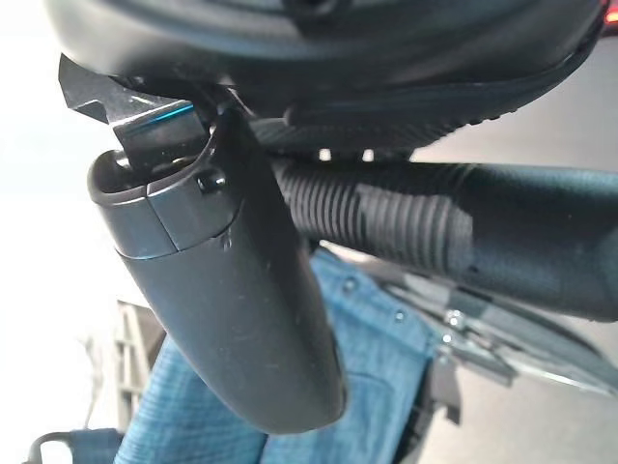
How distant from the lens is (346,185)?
0.286 ft

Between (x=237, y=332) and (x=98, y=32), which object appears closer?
(x=98, y=32)

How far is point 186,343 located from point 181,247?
24mm

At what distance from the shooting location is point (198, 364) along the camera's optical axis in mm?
72

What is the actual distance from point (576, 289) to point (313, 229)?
9.2cm

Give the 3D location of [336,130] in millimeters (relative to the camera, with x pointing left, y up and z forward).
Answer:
(-6, 25, 65)

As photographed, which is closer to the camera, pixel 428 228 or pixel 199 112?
pixel 199 112

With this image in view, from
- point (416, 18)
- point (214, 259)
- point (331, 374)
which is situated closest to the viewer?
point (416, 18)

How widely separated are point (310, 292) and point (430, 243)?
0.057m

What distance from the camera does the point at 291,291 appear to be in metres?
0.071

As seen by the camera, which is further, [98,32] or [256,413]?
[256,413]

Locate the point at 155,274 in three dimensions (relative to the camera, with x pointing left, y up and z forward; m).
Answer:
(0.032, -0.007, 0.061)

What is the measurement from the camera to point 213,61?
45 mm

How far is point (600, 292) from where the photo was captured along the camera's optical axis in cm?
9.5

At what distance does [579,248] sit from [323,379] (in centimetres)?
9.4

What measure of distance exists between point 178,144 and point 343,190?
49 millimetres

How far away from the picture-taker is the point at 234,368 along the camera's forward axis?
74mm

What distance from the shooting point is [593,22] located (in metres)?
0.048

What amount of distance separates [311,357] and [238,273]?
33 mm

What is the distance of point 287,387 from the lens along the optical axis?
8.0 centimetres

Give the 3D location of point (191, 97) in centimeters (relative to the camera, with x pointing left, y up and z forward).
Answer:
(1.9, 2.4, 4.9)

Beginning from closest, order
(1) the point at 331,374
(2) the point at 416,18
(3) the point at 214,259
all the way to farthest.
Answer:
(2) the point at 416,18
(3) the point at 214,259
(1) the point at 331,374

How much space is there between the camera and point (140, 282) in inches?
2.41
